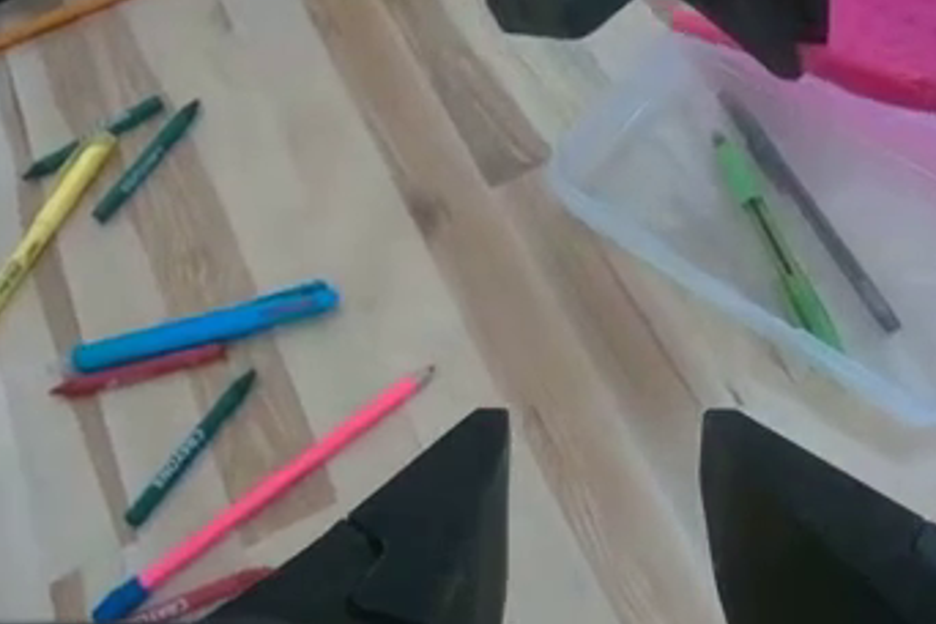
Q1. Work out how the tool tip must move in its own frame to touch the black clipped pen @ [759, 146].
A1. Right 111 mm, then down 34 mm, then forward 356 mm

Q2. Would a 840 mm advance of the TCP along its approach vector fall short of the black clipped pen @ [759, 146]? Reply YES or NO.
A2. NO

